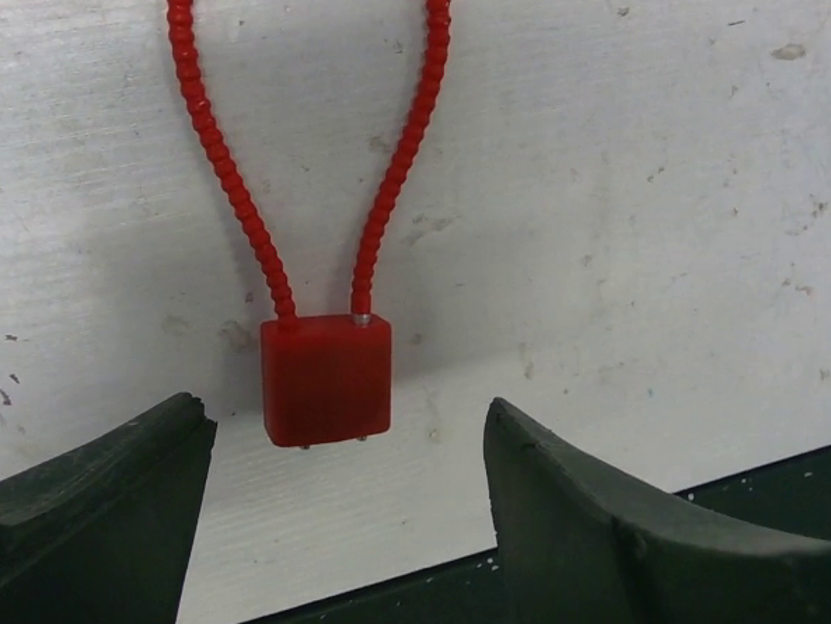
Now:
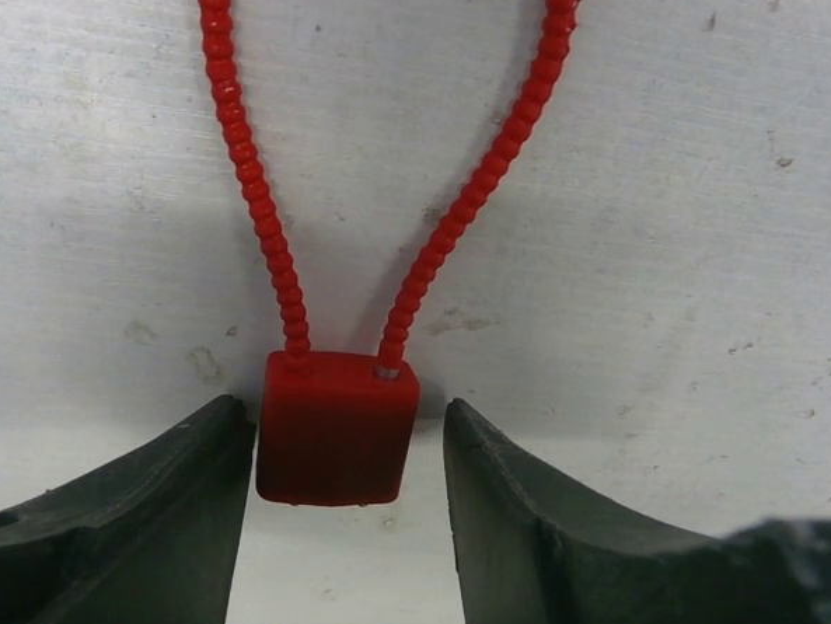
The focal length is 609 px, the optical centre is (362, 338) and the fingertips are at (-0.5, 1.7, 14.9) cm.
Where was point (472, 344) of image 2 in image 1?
[445, 242]
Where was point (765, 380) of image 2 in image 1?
[687, 195]
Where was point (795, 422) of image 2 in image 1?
[725, 224]
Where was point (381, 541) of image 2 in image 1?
[434, 454]
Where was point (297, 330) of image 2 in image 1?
[282, 293]
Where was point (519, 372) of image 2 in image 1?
[490, 254]
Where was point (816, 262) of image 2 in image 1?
[682, 83]
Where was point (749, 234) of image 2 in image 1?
[621, 77]
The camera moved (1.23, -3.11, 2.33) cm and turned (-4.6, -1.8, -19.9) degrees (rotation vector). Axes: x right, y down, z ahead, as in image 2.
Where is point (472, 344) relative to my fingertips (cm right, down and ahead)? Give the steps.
Same point in image 1: (445, 242)
Lens distortion: small
Without the rotation = (445, 242) rotated by (4.6, 1.8, 19.9) degrees = (502, 230)
Shift in y = 230 - 344 = -114 px
Pixels from centre = 230 - 338 = -108 px
Depth = (focal length * move down - pixels from centre * move ahead) / shift = (609 * (-3.11) - (-108) * 2.33) / (-114) = (-1893.99 - (-251.64)) / (-114) = -1642.35 / (-114) = 14.4 cm
Right of the camera = (x - centre x) * depth / focal length = (472 - 362) * 14.4 / 609 = 2.6 cm
Down from the camera = (y - centre y) * depth / focal length = (344 - 338) * 14.4 / 609 = 0.1 cm
Offset = (right, down, depth) - fingertips = (2.6, 0.1, 14.4) - (-0.5, 1.7, 14.9) = (3.1, -1.6, -0.5) cm
Between the fingers? maybe
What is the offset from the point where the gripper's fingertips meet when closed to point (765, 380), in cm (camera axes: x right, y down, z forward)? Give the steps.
Same point in image 1: (687, 195)
Lens distortion: small
Without the rotation = (687, 195) rotated by (4.6, 1.8, 19.9) degrees = (756, 268)
Shift in y = 268 - 380 = -112 px
Pixels from centre = 268 - 338 = -70 px
Depth = (focal length * move down - pixels from centre * move ahead) / shift = (609 * (-3.11) - (-70) * 2.33) / (-112) = (-1893.99 - (-163.1)) / (-112) = -1730.89 / (-112) = 15.5 cm
Right of the camera = (x - centre x) * depth / focal length = (765 - 362) * 15.5 / 609 = 10.3 cm
Down from the camera = (y - centre y) * depth / focal length = (380 - 338) * 15.5 / 609 = 1.1 cm
Offset = (right, down, depth) - fingertips = (10.3, 1.1, 15.5) - (-0.5, 1.7, 14.9) = (10.8, -0.6, 0.6) cm
Between the fingers? no
